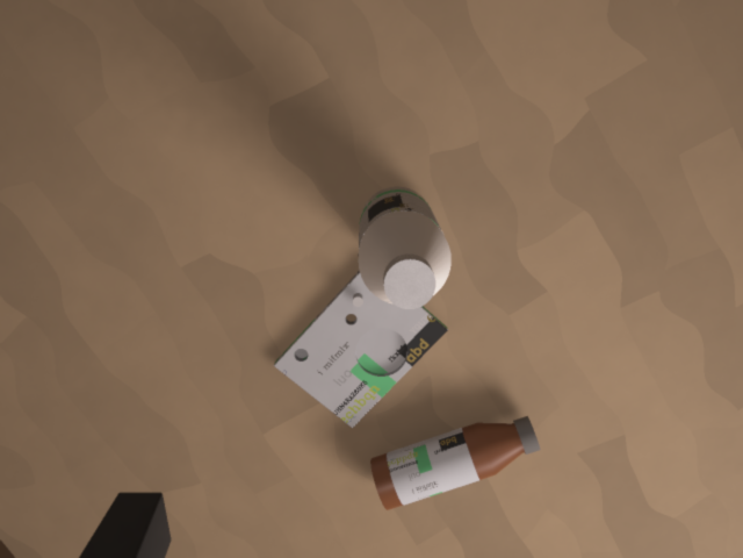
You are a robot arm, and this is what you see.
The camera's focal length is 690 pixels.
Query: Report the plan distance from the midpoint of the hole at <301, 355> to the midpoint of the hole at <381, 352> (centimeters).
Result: 6.8
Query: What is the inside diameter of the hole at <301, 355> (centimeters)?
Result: 1.2
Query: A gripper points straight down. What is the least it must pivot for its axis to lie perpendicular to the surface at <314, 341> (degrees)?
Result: 0
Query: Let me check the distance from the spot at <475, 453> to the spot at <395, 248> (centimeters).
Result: 23.5
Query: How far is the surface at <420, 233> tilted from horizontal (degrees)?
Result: 63
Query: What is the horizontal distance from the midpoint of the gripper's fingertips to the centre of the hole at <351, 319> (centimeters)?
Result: 13.8
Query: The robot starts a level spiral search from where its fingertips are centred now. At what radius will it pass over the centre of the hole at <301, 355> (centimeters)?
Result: 18.0
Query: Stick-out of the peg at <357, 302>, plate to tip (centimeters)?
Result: 1.1
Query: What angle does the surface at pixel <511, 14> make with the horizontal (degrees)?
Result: 0
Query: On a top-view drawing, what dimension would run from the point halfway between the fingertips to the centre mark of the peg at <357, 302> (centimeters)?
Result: 11.9
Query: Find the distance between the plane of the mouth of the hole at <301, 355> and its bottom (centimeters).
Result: 0.7
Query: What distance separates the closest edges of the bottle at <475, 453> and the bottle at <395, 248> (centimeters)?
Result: 15.4
